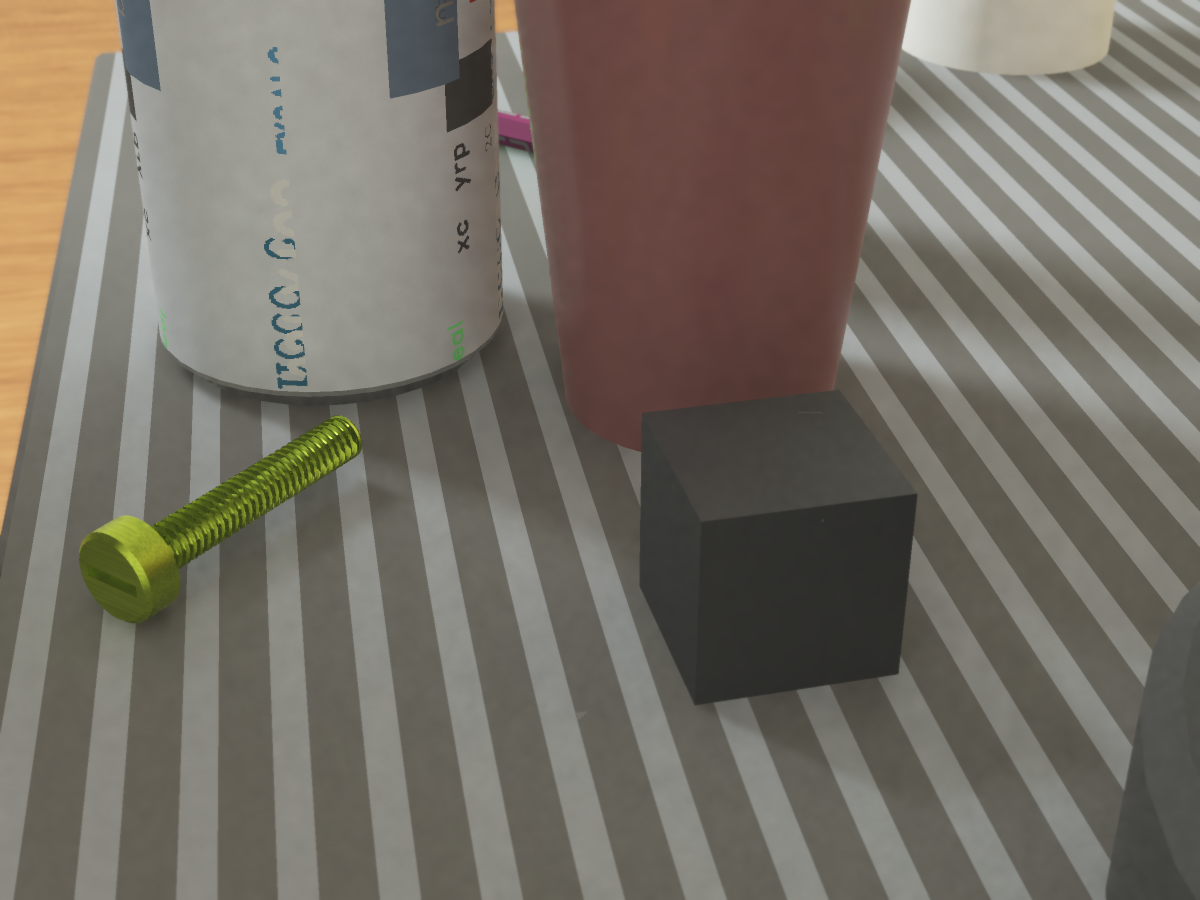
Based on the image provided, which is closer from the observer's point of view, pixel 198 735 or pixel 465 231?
pixel 198 735

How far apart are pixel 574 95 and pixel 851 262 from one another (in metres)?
0.057

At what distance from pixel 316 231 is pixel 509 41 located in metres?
0.224

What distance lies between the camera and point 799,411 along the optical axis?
26.3 cm

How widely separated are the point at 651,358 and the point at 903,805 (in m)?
0.096

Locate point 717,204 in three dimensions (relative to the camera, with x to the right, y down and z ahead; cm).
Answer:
(1.8, -3.8, 28.2)

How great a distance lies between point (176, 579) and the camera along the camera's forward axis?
0.266m

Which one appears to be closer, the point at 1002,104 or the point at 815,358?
the point at 815,358

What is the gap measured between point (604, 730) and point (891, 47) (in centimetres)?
11.7

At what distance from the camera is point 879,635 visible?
0.254 meters

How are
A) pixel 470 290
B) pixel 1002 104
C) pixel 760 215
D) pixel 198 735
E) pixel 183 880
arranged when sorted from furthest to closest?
pixel 1002 104, pixel 470 290, pixel 760 215, pixel 198 735, pixel 183 880

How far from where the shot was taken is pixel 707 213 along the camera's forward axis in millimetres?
283

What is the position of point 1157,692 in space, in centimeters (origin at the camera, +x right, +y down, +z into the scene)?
(6.3, 2.7, 20.3)

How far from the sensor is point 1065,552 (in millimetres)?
286

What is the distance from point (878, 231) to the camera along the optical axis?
1.303 feet

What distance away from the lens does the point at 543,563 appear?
28.3 centimetres

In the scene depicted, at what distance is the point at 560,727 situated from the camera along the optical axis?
0.248 m

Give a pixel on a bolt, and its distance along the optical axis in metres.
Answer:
[154, 555], 0.263 metres
